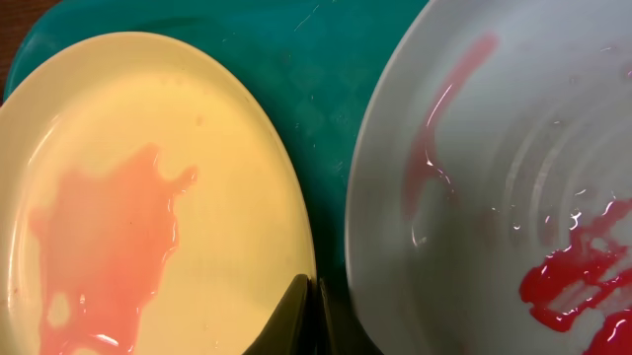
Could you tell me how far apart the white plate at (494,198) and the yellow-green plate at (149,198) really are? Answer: 0.13m.
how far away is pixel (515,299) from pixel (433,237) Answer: 0.03m.
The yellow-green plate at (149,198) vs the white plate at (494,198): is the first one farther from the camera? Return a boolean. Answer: True
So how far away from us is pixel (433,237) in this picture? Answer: 0.10m.
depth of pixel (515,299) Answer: 0.09m.
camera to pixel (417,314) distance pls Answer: 0.10m.
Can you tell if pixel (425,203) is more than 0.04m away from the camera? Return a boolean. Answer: True
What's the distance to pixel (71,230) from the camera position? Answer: 0.15m.
